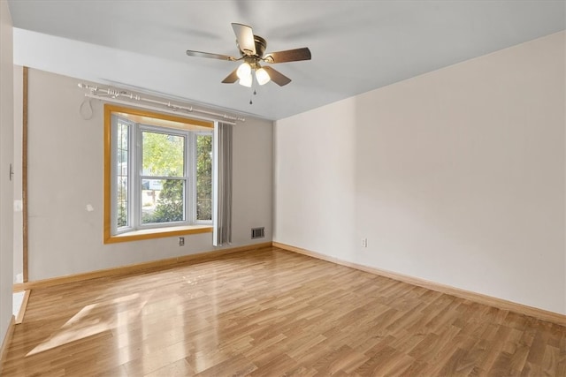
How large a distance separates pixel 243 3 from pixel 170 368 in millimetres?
2613

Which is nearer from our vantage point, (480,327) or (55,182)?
(480,327)

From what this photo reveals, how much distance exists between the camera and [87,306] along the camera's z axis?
2.48 metres

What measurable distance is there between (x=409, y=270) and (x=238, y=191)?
9.96ft

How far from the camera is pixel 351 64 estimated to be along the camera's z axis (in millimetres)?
2828

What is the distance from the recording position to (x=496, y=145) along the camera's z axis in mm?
2561

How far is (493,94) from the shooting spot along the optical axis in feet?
8.46

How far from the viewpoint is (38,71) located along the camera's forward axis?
296cm

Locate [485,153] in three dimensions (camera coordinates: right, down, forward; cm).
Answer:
(211, -37, 263)

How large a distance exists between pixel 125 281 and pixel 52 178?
4.95ft

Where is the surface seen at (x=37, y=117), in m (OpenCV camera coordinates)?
(-2.86, -0.82, 2.94)

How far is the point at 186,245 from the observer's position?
13.5ft

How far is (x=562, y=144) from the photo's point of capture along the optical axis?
7.29 ft

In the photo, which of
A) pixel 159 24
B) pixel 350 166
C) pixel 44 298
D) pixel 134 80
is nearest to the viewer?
pixel 159 24

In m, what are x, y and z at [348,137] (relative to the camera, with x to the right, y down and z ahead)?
(1.01, -0.80, 3.91)

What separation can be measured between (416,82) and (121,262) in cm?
456

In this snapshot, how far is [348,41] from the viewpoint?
2363 mm

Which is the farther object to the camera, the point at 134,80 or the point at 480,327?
the point at 134,80

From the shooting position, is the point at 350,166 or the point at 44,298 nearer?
the point at 44,298

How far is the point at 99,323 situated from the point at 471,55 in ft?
14.5

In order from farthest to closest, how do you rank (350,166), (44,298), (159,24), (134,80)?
1. (350,166)
2. (134,80)
3. (44,298)
4. (159,24)

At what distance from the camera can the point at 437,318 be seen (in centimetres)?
231

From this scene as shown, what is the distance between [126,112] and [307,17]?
2864 millimetres
